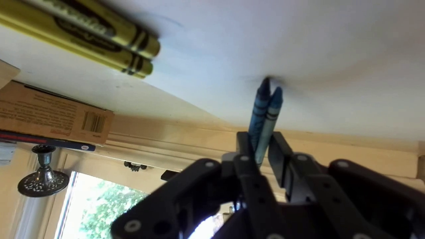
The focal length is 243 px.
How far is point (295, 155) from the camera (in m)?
0.127
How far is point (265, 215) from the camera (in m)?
0.078
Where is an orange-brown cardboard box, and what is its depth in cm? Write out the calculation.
Position in the image: (59, 114)
Opposite edges: (51, 138), (58, 95)
Span in the image = sqrt((58 - 51)^2 + (138 - 95)^2) = 44 px
Real span: about 5.2 cm
Distance = focal length * real span / span in the image = 243 * 5.2 / 44 = 28.7 cm
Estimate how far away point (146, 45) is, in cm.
9.7
